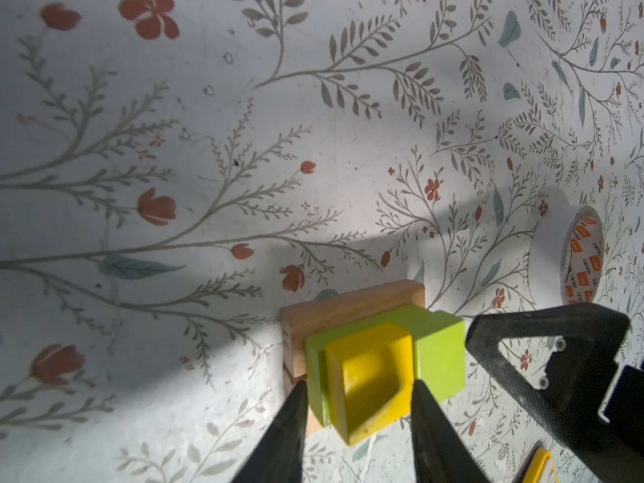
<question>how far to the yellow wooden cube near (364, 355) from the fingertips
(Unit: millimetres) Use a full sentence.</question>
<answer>The Euclidean distance from the gripper fingertips to the yellow wooden cube near (364, 355) is 15 mm.</answer>
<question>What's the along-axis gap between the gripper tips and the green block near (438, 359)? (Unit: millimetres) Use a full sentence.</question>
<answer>Depth-wise, along the approach, the green block near (438, 359) lies in front of the fingers by 18 mm.</answer>
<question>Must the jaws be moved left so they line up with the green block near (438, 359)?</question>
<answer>nope</answer>
